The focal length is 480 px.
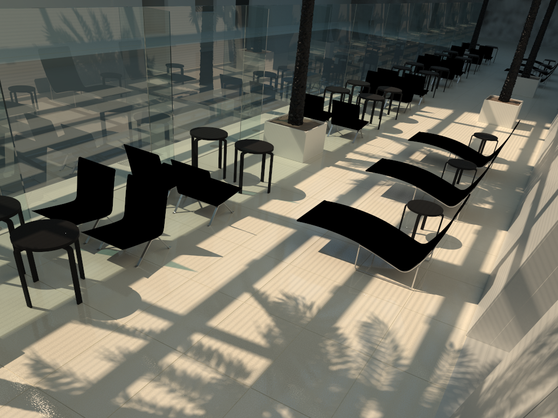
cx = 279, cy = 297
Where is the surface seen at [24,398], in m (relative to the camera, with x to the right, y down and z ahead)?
(-2.27, 0.90, 4.23)

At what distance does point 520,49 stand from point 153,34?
37.0ft

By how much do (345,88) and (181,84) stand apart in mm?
5961

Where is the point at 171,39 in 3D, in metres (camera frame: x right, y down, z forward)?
(-1.78, -4.28, 7.87)

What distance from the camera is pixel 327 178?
9.40m

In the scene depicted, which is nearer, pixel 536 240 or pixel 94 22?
pixel 536 240

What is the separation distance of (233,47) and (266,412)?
783 centimetres

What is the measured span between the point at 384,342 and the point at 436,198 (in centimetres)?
398

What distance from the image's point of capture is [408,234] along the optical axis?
302 inches

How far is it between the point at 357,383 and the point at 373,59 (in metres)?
14.5

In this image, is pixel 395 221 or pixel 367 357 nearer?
pixel 367 357

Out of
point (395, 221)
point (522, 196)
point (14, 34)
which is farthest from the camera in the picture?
point (522, 196)

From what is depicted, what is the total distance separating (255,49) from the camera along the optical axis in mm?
9564

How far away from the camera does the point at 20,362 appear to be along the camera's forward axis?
459cm

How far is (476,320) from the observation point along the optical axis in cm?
551

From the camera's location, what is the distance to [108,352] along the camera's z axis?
4.81 metres

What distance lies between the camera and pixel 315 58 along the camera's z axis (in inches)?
467

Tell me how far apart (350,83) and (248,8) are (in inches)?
202

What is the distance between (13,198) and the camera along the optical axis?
18.7ft

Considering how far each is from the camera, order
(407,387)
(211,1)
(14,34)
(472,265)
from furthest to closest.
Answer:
1. (211,1)
2. (472,265)
3. (14,34)
4. (407,387)

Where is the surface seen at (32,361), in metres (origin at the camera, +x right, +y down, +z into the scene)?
(-2.39, 0.63, 4.61)

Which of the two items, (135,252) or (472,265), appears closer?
(135,252)

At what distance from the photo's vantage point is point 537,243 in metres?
4.80
